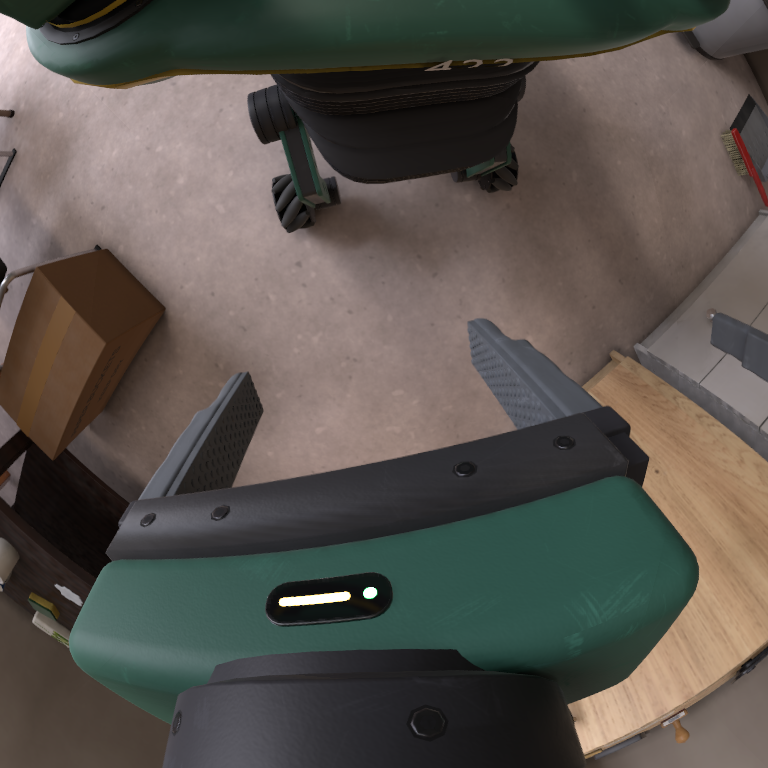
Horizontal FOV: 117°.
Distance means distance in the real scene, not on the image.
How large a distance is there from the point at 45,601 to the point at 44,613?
0.171 feet

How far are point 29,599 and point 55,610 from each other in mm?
90

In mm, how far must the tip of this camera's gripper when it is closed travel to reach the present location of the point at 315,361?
708

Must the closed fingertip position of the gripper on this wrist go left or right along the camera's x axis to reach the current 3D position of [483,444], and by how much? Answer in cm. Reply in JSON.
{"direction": "right", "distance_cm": 3.2}

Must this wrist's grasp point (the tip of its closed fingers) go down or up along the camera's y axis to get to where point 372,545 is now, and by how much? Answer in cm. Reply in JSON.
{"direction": "down", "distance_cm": 3.4}

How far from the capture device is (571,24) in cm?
12.8

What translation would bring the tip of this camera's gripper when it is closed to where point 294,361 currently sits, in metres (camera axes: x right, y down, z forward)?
(-0.200, -0.045, 0.687)

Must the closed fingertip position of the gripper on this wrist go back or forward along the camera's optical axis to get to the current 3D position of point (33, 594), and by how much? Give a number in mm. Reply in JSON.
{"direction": "forward", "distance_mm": 444}

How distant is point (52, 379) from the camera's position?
1.881 feet

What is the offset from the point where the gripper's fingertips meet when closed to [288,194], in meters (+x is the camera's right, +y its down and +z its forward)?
(-0.162, -0.336, 0.424)

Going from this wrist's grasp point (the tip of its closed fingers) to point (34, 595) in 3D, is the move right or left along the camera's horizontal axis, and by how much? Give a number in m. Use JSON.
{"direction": "left", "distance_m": 1.012}

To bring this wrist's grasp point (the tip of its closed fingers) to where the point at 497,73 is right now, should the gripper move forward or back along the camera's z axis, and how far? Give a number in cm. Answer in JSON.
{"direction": "forward", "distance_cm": 6.6}

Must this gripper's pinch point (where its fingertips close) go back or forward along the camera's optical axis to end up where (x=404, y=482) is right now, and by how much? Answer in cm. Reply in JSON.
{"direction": "back", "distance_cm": 11.6}

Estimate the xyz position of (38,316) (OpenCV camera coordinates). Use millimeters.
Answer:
(-687, -134, 515)

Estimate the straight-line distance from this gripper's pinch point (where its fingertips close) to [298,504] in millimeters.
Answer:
121

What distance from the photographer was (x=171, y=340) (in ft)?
2.710

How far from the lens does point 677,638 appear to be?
346 millimetres

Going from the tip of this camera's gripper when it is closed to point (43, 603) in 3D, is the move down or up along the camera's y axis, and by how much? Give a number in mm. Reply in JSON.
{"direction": "down", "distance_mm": 642}

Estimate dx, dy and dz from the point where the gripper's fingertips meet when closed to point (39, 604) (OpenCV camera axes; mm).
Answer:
(-981, 643, 433)

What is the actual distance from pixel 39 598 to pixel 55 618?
75 millimetres
